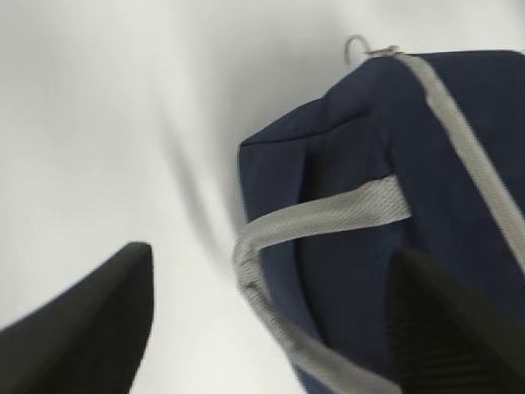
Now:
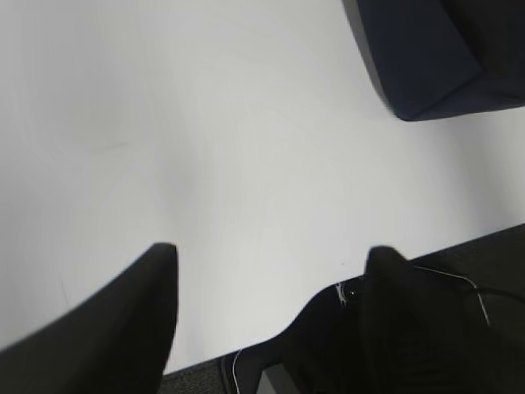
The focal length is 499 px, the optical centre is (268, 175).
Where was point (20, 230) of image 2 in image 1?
out of view
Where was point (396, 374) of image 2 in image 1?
on the gripper
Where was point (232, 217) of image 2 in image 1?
out of view
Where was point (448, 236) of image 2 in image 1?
out of view
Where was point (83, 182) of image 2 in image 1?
out of view
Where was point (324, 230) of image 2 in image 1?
out of view
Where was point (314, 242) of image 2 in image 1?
out of view
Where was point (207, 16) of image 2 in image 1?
hidden
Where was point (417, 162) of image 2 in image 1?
out of view
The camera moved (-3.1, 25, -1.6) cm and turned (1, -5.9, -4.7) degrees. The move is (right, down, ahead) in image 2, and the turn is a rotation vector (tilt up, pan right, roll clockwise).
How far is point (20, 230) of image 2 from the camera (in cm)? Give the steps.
In image 1: out of view, so can't triangulate
Depth ~ 38.6 cm
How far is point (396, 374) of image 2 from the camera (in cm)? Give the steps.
In image 1: it moves with the camera, so can't triangulate
Depth ~ 9.8 cm
